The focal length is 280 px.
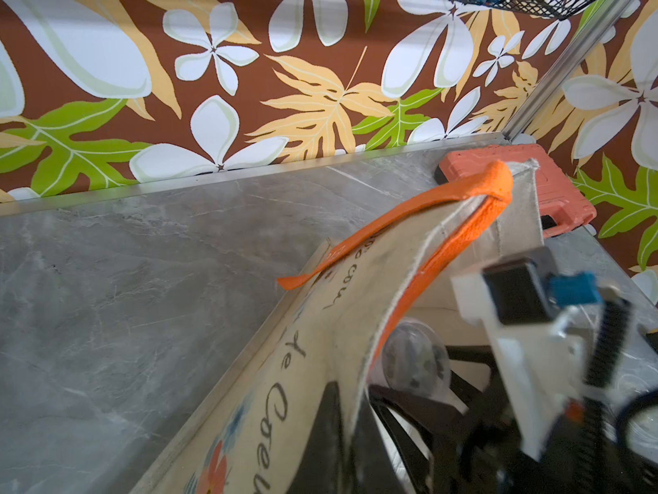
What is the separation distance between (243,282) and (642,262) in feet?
2.596

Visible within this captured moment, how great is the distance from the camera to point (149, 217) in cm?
37.5

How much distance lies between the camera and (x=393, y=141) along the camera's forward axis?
0.582 meters

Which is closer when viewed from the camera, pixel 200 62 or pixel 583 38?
pixel 200 62

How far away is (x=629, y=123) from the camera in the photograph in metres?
0.519

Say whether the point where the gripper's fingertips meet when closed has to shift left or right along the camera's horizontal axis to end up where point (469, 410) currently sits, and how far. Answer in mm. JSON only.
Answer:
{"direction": "right", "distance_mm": 74}

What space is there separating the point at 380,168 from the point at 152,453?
0.483 m

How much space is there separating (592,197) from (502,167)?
712 mm

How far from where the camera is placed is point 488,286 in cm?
12.8

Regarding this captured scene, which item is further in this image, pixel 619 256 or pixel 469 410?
pixel 619 256

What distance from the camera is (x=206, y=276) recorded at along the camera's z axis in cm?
35.3

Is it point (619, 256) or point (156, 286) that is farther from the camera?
point (619, 256)

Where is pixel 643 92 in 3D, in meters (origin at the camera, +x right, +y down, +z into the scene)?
(0.601, -0.277, 0.492)

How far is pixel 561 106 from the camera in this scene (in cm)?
61.6

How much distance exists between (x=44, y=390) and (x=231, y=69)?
369mm

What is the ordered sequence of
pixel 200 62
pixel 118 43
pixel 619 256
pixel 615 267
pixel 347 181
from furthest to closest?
pixel 619 256 → pixel 615 267 → pixel 347 181 → pixel 200 62 → pixel 118 43

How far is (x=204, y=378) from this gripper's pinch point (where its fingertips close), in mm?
257

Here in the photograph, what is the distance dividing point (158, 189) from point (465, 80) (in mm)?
567

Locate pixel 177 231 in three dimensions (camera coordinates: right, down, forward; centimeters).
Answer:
(-19.8, -1.9, 37.5)

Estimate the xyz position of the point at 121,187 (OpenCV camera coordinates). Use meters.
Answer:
(-0.292, -0.079, 0.405)

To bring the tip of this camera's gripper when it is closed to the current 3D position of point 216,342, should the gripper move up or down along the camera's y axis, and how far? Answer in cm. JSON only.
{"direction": "down", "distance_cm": 5.0}

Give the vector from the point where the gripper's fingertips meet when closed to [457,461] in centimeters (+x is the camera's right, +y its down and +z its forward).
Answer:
(6.1, 5.3, 4.3)

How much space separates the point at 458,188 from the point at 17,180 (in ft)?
1.651

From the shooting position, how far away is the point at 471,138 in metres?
0.667

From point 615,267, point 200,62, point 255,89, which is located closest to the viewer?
point 200,62

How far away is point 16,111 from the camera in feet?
0.993

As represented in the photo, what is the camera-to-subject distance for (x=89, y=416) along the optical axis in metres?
0.267
